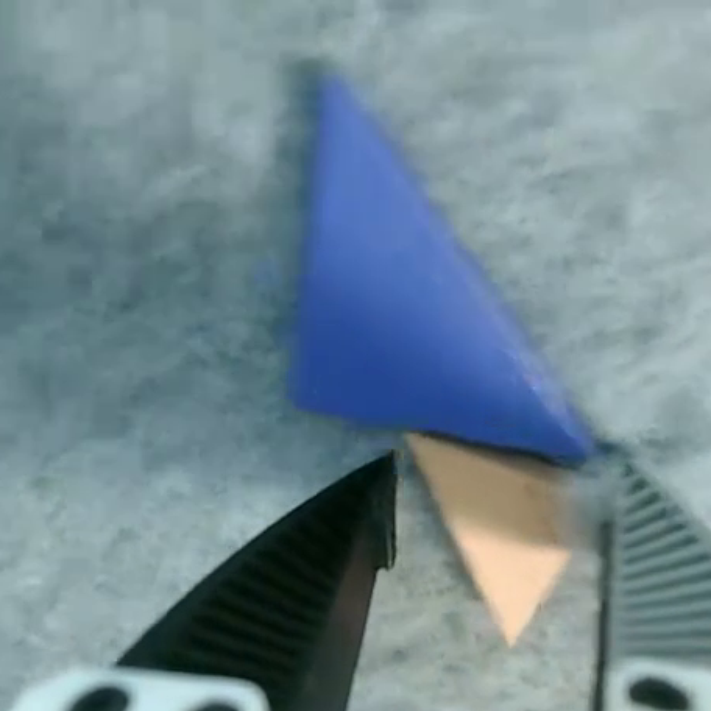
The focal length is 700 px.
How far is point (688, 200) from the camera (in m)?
0.099
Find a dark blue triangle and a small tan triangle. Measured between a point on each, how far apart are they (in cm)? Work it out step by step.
Dark blue triangle: at (393, 312), depth: about 10.3 cm
Small tan triangle: at (502, 521), depth: about 12.0 cm
Difference in the image plane: about 3.9 cm
Depth difference = 12.0 - 10.3 = 1.7 cm
Straight-line distance = sqrt(difference in the image plane^2 + depth difference^2) = sqrt(3.9^2 + 1.7^2) = 4.3 cm
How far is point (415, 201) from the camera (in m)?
0.098
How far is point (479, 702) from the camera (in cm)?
14.5
